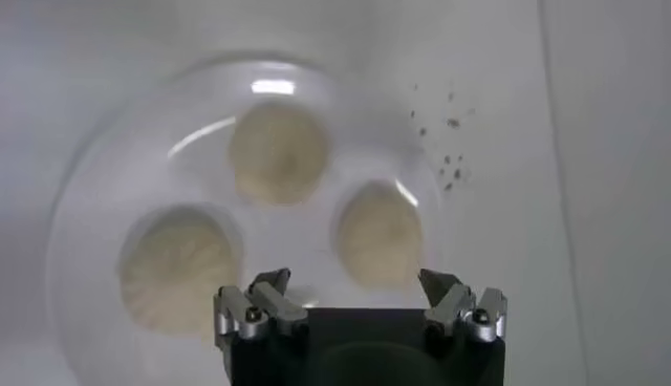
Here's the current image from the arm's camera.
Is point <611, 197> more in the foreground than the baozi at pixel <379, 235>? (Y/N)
N

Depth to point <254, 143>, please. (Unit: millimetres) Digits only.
299

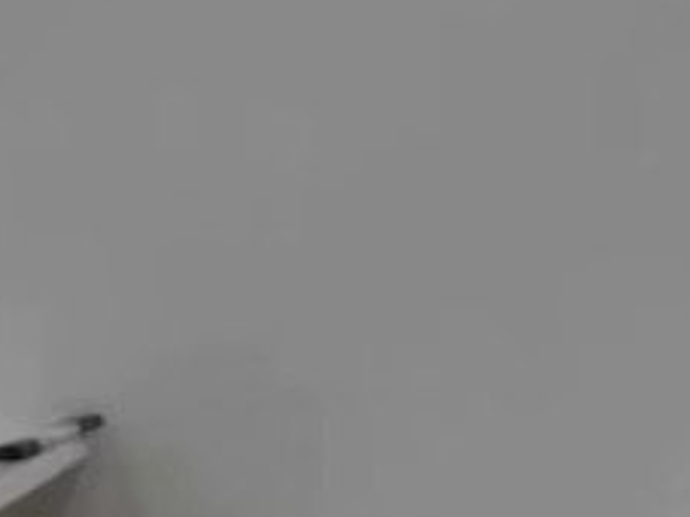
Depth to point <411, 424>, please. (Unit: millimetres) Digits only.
734

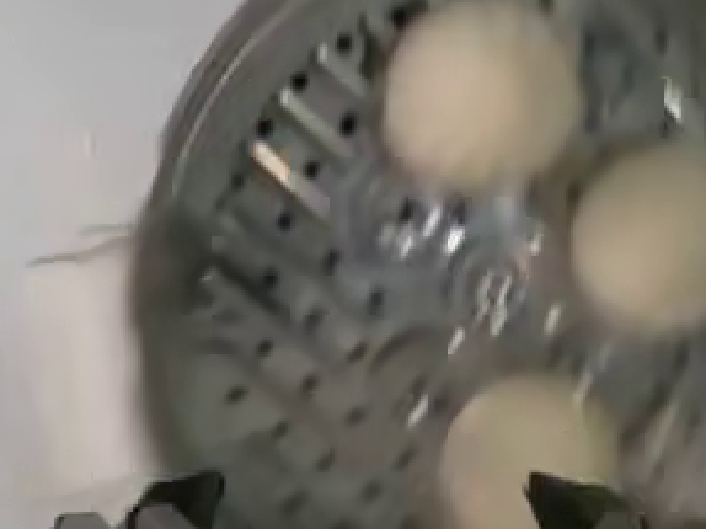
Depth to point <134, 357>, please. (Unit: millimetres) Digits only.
276

